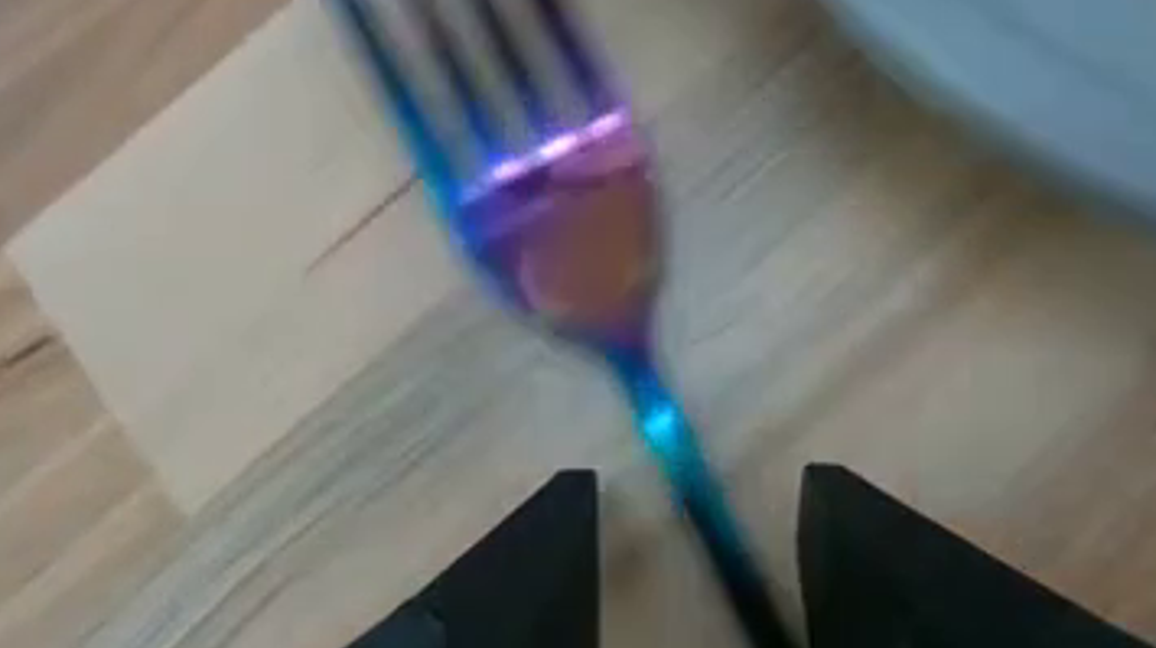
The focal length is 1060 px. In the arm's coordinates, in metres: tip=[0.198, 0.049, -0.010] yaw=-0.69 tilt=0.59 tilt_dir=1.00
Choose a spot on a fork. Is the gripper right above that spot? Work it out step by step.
Fork: pixel (509, 161)
Spot straight below the gripper: (710, 520)
Gap right in the image ≈ -0.022 m
Gap up in the image ≈ 0.040 m
Image right, in the arm's axes = (cos(yaw), sin(yaw)) = (cos(-0.69), sin(-0.69)) = (0.771, -0.637)
Image up, in the arm's axes = (-sin(yaw), cos(yaw)) = (0.637, 0.771)
Move = gap right × image right + gap up × image up = -0.022 × (0.771, -0.637) + 0.040 × (0.637, 0.771) = (0.009, 0.045) m
Goal = tip + move = (0.198, 0.049) + (0.009, 0.045) = (0.207, 0.094) m
Distance to move = √(0.009² + 0.045²) = 0.046 m
Lined up (within 0.02 m)? 0.046 ≥ 0.02, so no
